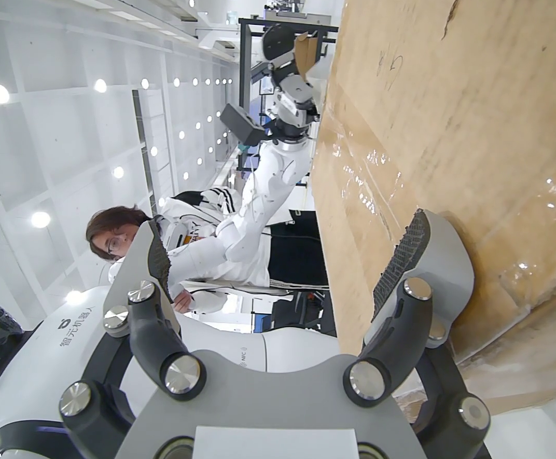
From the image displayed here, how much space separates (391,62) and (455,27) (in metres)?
0.053

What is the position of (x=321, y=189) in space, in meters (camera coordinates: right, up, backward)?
(0.049, 0.049, -0.306)

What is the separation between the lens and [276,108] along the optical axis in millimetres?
402

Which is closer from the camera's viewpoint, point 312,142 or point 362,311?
point 362,311

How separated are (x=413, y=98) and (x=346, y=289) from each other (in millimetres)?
150

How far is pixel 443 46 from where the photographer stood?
98 mm

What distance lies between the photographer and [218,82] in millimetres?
6589

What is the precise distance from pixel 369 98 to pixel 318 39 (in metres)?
1.234

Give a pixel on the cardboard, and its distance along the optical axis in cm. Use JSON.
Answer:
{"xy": [482, 123], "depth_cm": 8.4}

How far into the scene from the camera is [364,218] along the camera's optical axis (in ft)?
0.602

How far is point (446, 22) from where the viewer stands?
9.4 cm

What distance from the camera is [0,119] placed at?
265.3 centimetres

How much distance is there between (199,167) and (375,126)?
735.9 cm

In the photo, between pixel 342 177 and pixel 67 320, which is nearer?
pixel 342 177

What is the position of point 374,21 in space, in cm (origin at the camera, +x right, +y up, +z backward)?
(6.9, 15.0, -15.9)

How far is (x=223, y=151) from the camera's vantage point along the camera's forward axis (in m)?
6.911

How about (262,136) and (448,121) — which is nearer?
(448,121)

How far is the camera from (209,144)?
22.620 ft
